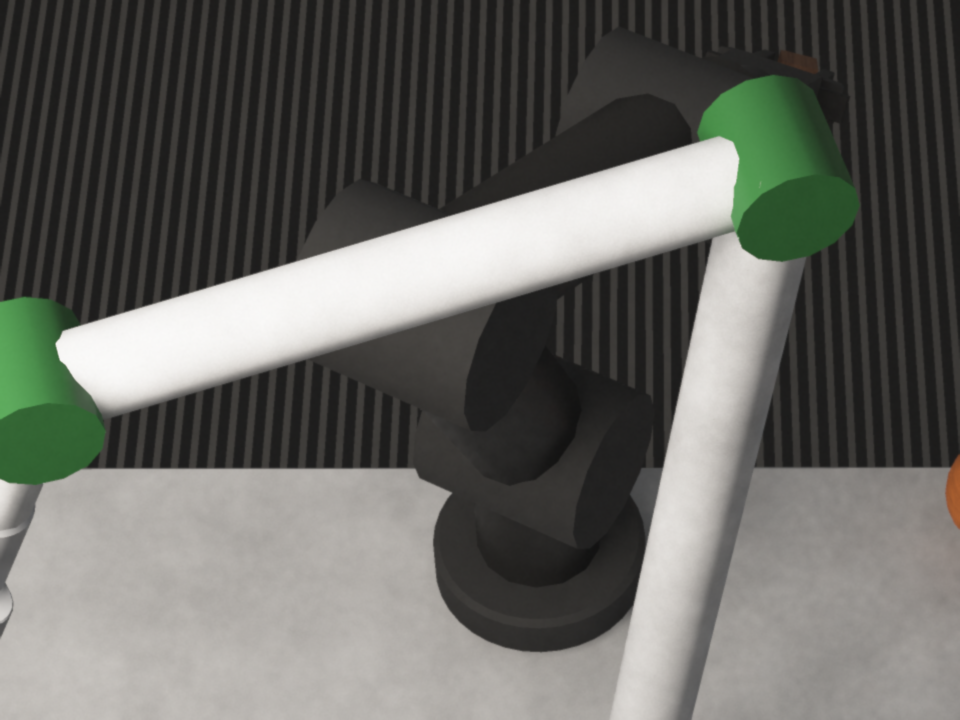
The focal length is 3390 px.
Question: Not the pixel distance, the real one: how far is point x=705, y=246 from point x=612, y=467, in meters? Return JSON.
Answer: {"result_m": 1.54}

Question: Estimate the camera's range to point x=705, y=246. (Unit: meters) Return JSON.
Answer: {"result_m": 3.54}

Question: Which sits closer to the camera, point x=872, y=534 or point x=276, y=309, in this frame? Return JSON.
Answer: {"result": "point x=276, y=309"}

Question: Find the real distance, not the image one, between point x=803, y=68 and point x=872, y=534. (Unit: meters) Return JSON.
Answer: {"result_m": 0.31}

Question: How far into the scene is point x=950, y=258, counting from the camera, in meters? Return JSON.
Answer: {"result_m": 3.52}

Question: which one closer to camera, point x=662, y=576 or point x=612, y=467? Return JSON.
Answer: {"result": "point x=662, y=576"}

Question: Distance from point x=950, y=258 to point x=662, y=576, in meters? Return JSON.
Answer: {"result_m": 1.92}

Question: Camera-to-point x=803, y=68 range, in meters? Return JSON.
Answer: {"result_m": 2.22}

